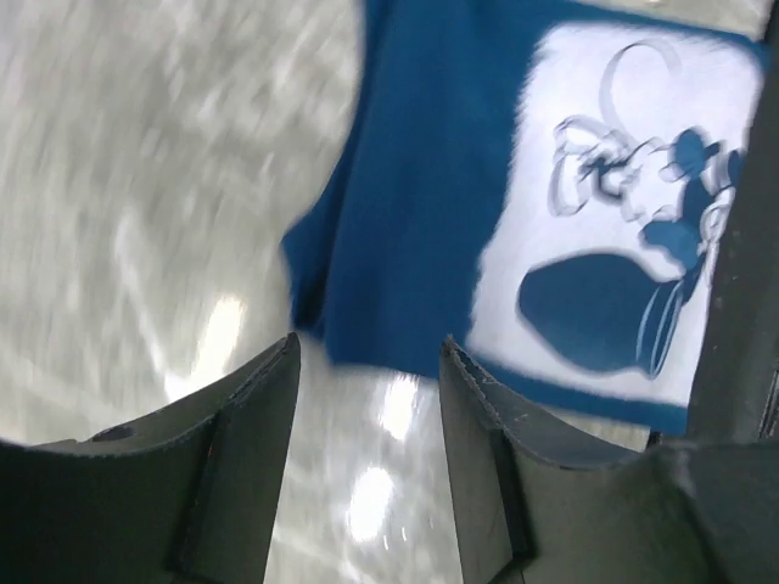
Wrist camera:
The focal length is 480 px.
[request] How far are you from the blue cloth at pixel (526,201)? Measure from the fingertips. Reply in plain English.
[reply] Straight-line range from the fingertips to the blue cloth: 0.123 m.
